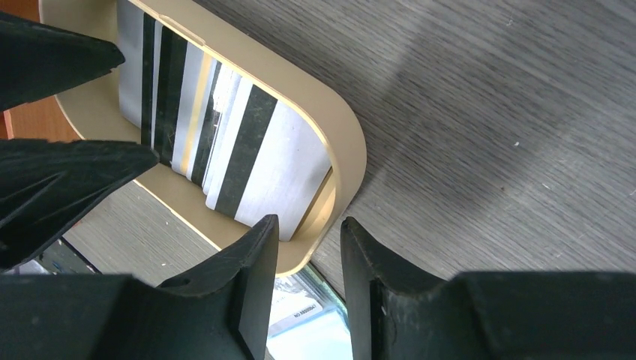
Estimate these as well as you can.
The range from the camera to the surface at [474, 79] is 0.128 m.
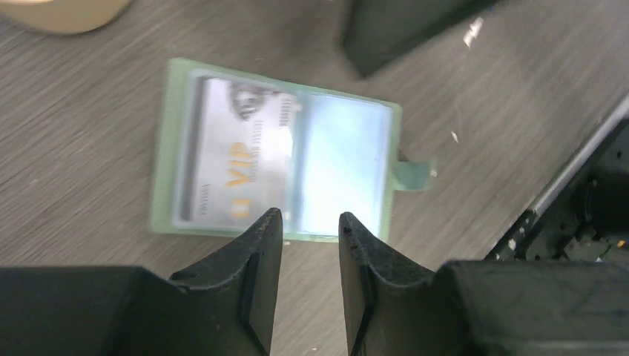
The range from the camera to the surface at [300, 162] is 0.208 m.
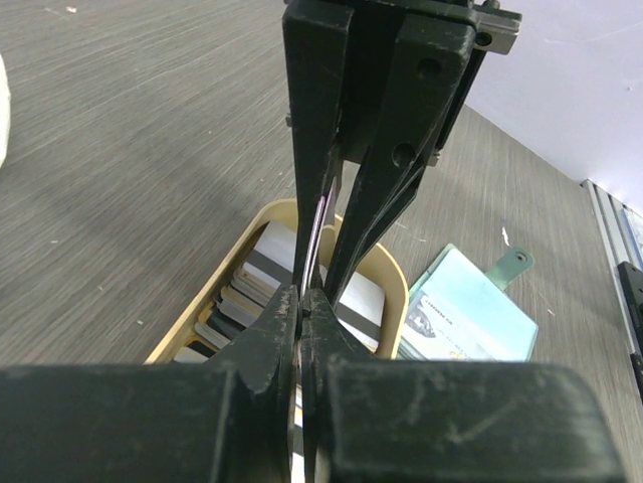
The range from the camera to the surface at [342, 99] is 0.157 m.
